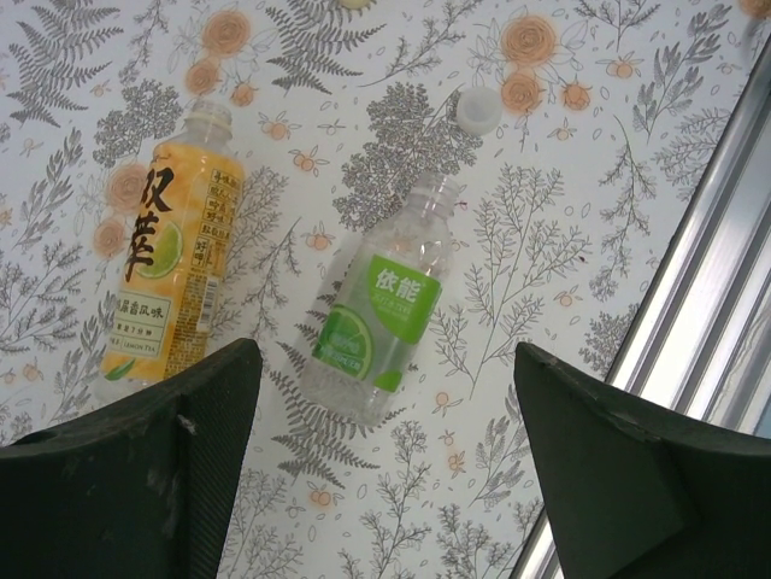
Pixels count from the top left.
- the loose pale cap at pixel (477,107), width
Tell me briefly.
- The loose pale cap at pixel (477,107) measures 3.2cm across.
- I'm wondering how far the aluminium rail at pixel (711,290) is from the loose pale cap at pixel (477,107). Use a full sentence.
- From the loose pale cap at pixel (477,107) to the aluminium rail at pixel (711,290) it is 20.2cm.
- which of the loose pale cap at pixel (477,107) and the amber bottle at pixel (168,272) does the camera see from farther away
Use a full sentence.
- Of the loose pale cap at pixel (477,107) and the amber bottle at pixel (168,272), the one with the larger depth is the loose pale cap.
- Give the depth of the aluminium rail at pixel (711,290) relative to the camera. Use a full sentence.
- The z-distance from the camera to the aluminium rail at pixel (711,290) is 30.9cm.
